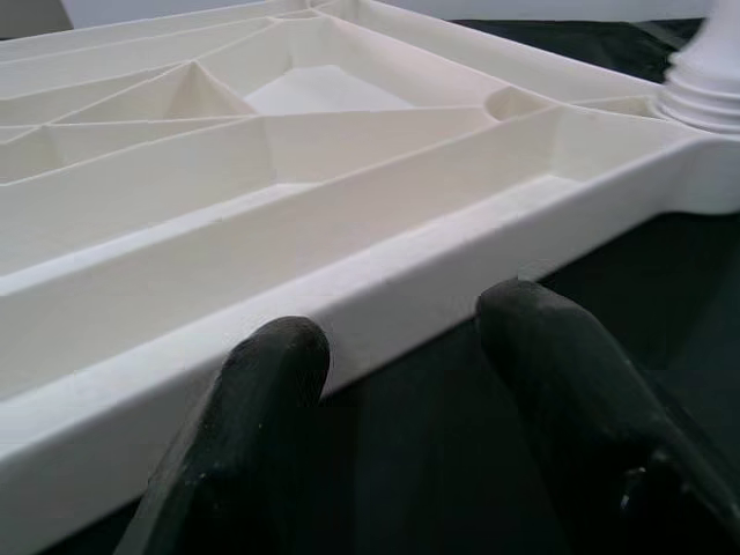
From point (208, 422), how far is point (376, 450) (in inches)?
2.13

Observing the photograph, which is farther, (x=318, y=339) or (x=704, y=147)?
(x=704, y=147)

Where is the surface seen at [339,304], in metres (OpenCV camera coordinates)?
(-0.007, 0.007, 0.103)

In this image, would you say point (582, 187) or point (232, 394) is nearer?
point (232, 394)

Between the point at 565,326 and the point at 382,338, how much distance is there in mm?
52

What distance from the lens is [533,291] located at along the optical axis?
0.088 meters

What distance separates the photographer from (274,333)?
8.4 centimetres

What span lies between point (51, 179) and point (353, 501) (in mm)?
119

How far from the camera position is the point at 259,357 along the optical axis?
0.243ft

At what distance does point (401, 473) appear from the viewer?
10.2cm

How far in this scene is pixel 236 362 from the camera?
73 millimetres

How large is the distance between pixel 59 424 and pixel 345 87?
0.213 metres

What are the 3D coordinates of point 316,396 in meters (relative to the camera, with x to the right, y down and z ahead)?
(-0.010, 0.024, 0.090)

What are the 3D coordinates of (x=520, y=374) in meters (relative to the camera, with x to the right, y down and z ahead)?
(0.025, 0.017, 0.078)

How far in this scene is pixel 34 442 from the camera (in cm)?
7.9

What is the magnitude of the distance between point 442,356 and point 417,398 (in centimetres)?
1.4

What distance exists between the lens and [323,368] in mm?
94

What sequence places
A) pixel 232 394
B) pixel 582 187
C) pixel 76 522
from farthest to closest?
pixel 582 187
pixel 76 522
pixel 232 394

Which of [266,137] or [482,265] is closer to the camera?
[482,265]

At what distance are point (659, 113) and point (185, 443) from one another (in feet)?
0.574

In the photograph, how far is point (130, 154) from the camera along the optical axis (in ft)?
0.483

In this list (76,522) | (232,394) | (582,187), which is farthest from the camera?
(582,187)

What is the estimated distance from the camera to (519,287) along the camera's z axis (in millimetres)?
92
